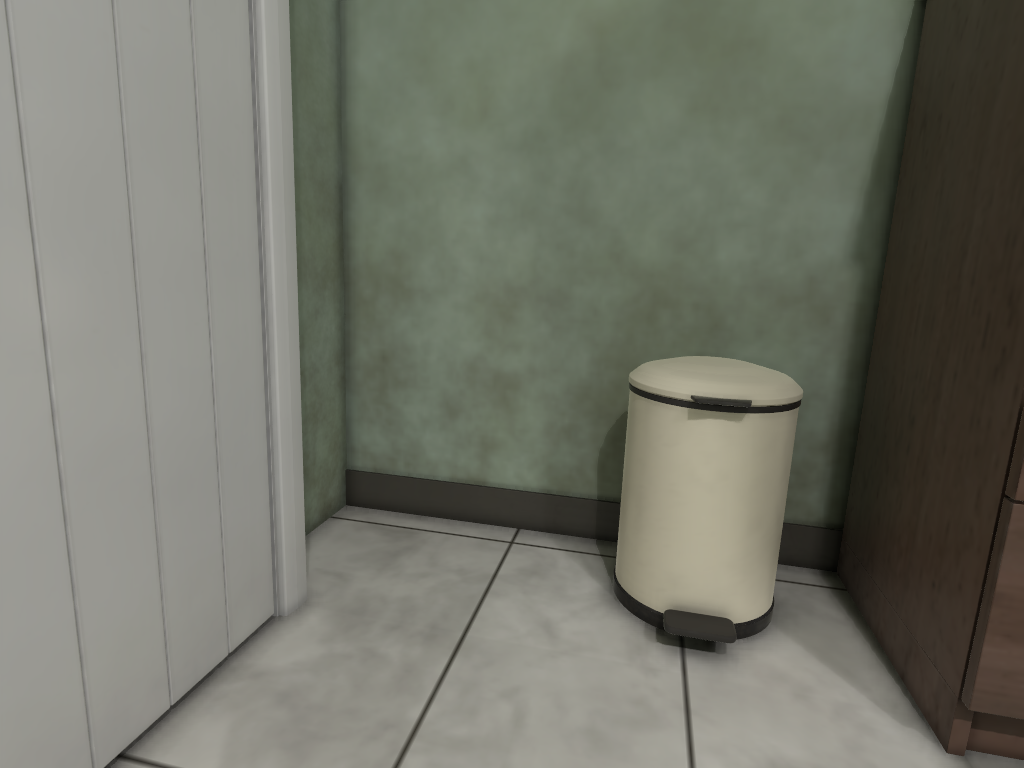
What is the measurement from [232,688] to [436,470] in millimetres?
564

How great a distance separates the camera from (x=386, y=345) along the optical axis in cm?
119.6

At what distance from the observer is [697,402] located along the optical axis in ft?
2.552

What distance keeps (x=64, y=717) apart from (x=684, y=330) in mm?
970

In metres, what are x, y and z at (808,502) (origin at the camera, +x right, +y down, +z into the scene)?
(0.530, 0.212, 1.068)

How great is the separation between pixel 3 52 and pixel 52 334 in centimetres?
21.7

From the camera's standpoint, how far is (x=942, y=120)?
31.73 inches

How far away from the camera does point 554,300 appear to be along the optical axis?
1104 millimetres

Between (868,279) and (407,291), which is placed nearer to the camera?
(868,279)

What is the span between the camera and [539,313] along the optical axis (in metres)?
1.115

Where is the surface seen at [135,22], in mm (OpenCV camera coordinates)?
(-355, -340, 562)

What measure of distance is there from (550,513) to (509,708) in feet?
1.600

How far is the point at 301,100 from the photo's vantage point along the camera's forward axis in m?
1.003

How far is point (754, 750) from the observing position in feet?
2.175

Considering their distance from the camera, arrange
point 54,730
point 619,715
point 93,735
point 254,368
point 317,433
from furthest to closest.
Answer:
point 317,433 > point 254,368 > point 619,715 > point 93,735 > point 54,730

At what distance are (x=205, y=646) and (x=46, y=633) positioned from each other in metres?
0.229

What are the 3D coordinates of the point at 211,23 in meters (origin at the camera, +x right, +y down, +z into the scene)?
(-0.330, -0.396, 0.655)

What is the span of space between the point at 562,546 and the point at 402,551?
29.8 centimetres

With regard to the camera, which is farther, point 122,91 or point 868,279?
point 868,279

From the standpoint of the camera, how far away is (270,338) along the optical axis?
79.7 centimetres

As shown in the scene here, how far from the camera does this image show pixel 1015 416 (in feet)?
1.957

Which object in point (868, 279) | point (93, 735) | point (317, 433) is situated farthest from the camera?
point (317, 433)

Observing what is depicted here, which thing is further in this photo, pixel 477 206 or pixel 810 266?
pixel 477 206
